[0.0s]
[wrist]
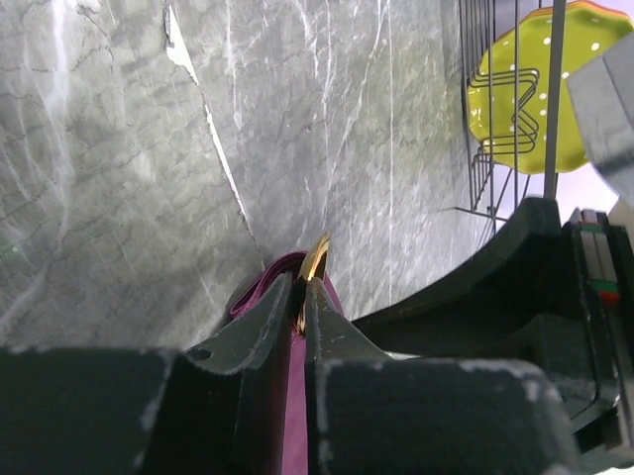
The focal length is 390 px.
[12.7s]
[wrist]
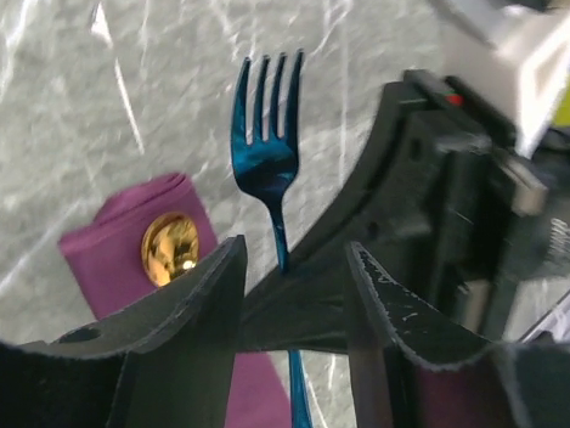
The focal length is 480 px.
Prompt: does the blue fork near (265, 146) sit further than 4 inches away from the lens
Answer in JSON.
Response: {"estimate": true}

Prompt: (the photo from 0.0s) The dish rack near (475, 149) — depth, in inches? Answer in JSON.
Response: {"estimate_in": 22.9}

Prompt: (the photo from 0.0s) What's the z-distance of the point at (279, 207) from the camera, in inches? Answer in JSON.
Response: {"estimate_in": 8.1}

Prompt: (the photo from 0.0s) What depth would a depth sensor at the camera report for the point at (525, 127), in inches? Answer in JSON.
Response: {"estimate_in": 19.3}

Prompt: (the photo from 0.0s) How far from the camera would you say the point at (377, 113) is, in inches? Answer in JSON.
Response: {"estimate_in": 11.8}

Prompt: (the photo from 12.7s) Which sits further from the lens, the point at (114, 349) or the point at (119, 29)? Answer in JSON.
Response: {"estimate": "point at (119, 29)"}

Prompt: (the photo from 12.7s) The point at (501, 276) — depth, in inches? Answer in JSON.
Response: {"estimate_in": 5.9}

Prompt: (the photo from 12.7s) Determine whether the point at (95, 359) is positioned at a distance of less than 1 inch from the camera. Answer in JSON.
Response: {"estimate": false}

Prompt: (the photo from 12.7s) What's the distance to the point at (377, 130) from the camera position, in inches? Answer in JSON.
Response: {"estimate_in": 6.7}

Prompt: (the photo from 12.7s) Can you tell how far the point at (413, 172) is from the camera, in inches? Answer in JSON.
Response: {"estimate_in": 5.8}

